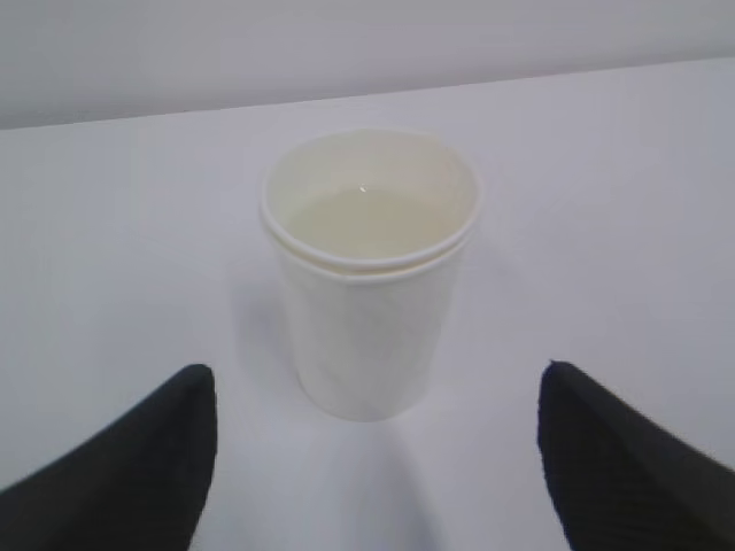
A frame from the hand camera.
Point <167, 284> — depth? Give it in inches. Around 10.0 in.
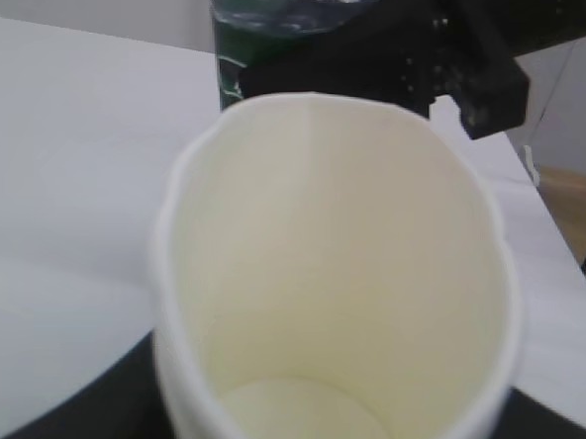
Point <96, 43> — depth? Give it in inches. Around 19.8 in.
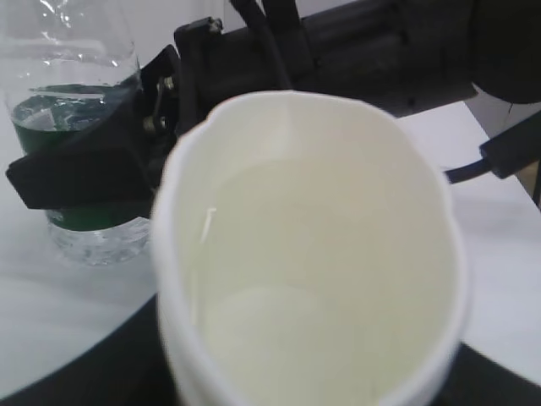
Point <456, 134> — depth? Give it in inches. Around 15.1 in.
